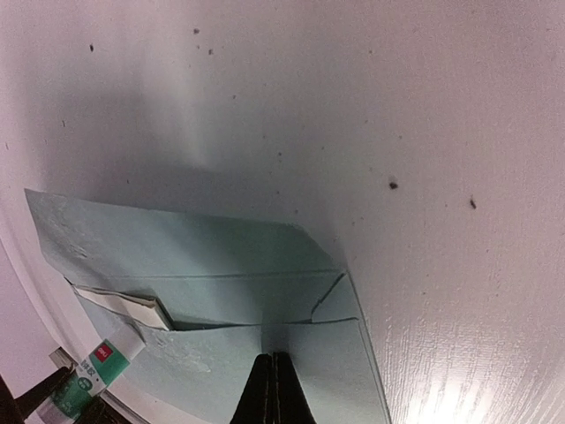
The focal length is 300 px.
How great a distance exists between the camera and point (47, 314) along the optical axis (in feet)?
1.234

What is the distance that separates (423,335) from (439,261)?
0.070 feet

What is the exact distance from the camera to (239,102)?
62 mm

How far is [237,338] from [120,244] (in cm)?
6.1

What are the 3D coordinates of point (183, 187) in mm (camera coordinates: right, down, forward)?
(-26, -7, 82)

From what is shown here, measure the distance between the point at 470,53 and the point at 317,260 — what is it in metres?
0.053

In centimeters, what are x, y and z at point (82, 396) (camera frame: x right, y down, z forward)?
(-9.5, 9.0, 11.0)

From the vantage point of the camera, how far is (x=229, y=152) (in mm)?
69

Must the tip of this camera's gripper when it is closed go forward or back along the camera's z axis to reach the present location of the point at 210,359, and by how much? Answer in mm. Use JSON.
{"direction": "forward", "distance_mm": 25}

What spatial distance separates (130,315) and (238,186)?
0.368 ft

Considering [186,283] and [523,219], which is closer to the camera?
[523,219]

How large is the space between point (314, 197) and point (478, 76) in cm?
4.0

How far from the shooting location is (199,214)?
8.3 centimetres

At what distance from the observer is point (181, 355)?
0.133 metres

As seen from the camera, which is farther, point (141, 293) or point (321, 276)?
point (141, 293)

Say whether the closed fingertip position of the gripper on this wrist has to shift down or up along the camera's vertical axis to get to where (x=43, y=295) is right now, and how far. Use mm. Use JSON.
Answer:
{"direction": "down", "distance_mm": 56}

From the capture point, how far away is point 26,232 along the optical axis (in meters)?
0.227

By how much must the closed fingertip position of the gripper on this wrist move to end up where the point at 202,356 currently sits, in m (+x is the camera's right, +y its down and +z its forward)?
(-0.032, 0.011, 0.027)

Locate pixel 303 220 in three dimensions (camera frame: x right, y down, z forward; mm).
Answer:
(6, 2, 67)

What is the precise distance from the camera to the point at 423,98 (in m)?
0.045

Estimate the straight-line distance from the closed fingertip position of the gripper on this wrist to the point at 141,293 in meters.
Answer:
0.069

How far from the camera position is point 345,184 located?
0.059 metres

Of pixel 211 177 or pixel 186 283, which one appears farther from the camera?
pixel 186 283

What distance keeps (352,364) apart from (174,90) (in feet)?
0.292

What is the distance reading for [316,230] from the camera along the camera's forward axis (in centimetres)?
6.6

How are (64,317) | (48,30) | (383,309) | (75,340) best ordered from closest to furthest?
(383,309)
(48,30)
(64,317)
(75,340)

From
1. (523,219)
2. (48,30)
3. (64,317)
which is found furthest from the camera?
(64,317)
